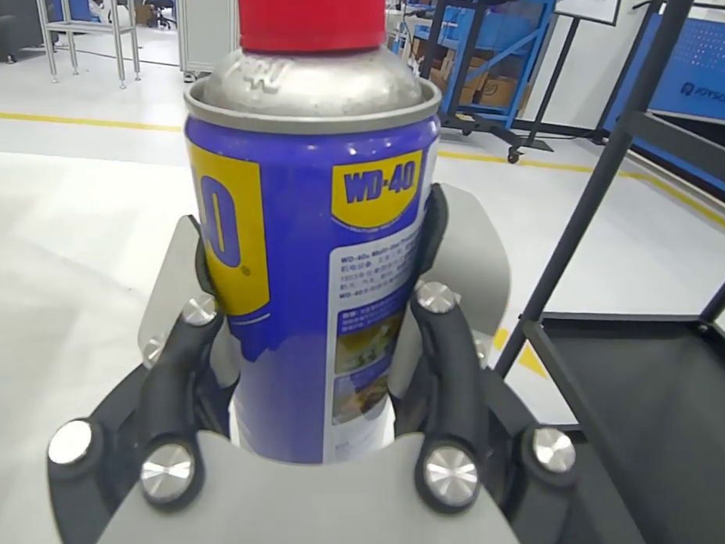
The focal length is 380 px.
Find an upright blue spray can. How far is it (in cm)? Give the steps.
Pixel: (306, 257)
Endpoints: (192, 175), (432, 179)
Apparent size = √((432 - 192)² + (179 - 175)²) = 240 px
Physical size ≈ 5.5 cm
Distance = focal length · physical size / apparent size = 380 · 5.5 / 240 = 8.7 cm
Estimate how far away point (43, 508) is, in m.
0.175
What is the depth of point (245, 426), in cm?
11.8
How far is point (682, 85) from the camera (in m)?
2.164
